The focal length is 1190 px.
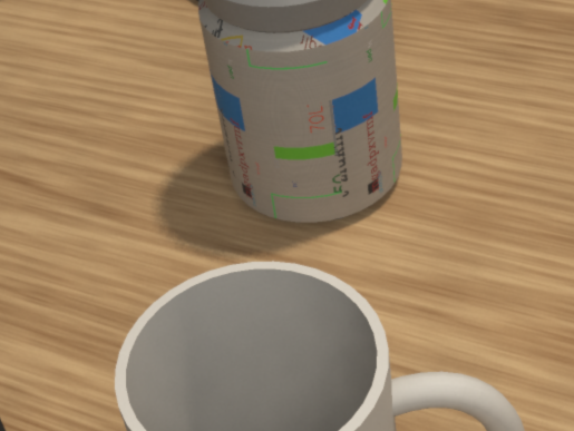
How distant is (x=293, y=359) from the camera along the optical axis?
1.212 feet

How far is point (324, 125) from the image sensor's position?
1.532ft

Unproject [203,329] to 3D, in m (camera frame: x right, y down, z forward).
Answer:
(-0.025, 0.034, 0.354)

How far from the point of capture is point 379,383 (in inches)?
12.13

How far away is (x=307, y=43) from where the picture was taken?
0.44 m

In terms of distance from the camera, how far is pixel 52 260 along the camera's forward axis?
0.51m

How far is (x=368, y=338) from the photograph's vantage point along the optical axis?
0.33 m

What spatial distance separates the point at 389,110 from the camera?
19.18 inches

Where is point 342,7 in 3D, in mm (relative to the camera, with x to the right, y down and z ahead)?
(21, -77, 439)

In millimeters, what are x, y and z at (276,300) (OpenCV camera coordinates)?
(-3, 25, 352)

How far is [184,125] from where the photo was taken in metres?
0.57

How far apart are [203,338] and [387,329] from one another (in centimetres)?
12.3

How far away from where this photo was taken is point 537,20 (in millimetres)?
598
